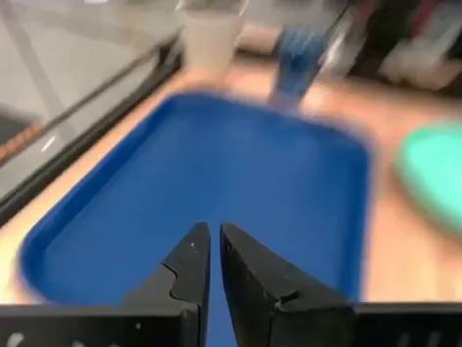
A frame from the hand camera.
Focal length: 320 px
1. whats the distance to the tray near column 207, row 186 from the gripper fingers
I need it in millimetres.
305
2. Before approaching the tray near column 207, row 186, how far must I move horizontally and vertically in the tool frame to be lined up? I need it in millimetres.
right: 11, then down: 94
